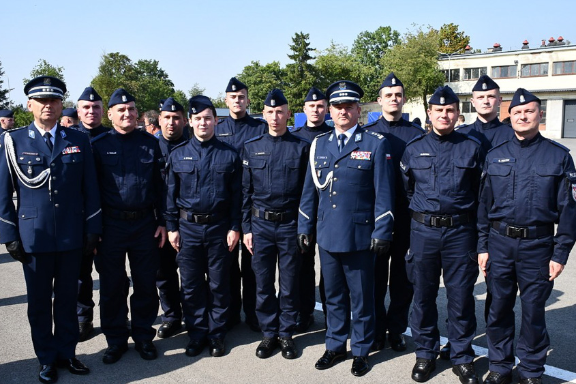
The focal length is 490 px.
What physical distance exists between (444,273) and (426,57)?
43825 millimetres

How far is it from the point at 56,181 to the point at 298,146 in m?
2.05

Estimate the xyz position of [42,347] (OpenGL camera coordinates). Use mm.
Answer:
(-1966, -1245, -3966)

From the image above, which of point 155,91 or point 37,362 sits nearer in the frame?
point 37,362

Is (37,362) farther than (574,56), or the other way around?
(574,56)

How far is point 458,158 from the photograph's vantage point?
3.86 metres

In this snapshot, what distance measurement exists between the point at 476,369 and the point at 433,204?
140 cm

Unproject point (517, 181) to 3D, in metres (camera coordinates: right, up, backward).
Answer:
(1.68, 0.08, -3.63)

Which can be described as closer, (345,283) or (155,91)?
(345,283)

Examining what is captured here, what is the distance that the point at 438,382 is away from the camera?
3.81 m

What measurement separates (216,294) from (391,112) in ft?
7.60

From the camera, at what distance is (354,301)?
4.13 m

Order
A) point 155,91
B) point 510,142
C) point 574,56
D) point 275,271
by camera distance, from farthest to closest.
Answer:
point 155,91 > point 574,56 > point 275,271 > point 510,142

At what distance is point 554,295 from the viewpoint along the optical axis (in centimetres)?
566

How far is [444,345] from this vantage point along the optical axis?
4363mm

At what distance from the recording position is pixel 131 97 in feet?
14.6

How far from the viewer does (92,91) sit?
5.17 m

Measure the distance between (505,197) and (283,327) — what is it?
216 centimetres

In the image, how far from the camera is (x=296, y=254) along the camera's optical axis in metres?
4.41

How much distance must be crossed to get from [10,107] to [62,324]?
66.4 metres

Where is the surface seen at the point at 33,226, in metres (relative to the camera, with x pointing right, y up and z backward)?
(-2.00, -0.27, -3.89)

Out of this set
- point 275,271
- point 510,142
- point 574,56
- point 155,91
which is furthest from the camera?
point 155,91

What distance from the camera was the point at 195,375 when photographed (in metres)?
3.97
